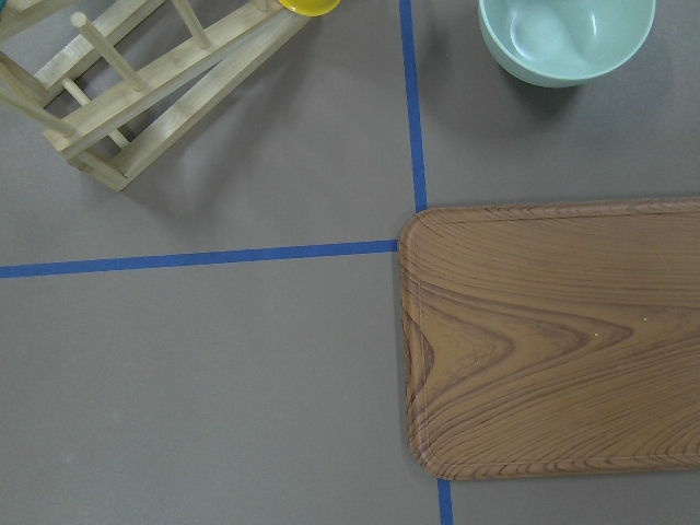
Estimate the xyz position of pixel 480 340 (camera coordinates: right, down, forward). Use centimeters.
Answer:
(10.4, 6.0, 40.7)

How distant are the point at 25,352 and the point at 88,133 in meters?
0.203

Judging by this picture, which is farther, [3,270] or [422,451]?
[3,270]

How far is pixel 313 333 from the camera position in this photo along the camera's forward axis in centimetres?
42.0

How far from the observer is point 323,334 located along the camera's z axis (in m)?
0.419

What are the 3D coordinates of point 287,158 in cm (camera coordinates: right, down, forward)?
(-5.4, -9.2, 43.5)

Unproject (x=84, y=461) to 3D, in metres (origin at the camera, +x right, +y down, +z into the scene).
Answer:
(-0.216, 0.159, 0.412)

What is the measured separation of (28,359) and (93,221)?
4.94 inches

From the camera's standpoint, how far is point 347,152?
43.4 centimetres

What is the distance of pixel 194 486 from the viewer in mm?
409

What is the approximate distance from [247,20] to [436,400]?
0.329m

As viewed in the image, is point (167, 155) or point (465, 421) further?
point (167, 155)

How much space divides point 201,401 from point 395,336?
0.167 m

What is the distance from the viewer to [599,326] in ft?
1.334

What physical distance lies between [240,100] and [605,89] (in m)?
0.314

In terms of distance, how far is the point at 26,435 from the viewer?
414mm

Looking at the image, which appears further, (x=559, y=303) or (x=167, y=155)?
(x=167, y=155)

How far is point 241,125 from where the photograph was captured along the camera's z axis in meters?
0.438

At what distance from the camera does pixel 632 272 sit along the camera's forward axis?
41.0 cm

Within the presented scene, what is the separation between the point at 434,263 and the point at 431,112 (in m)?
0.132

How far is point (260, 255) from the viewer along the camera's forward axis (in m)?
0.427
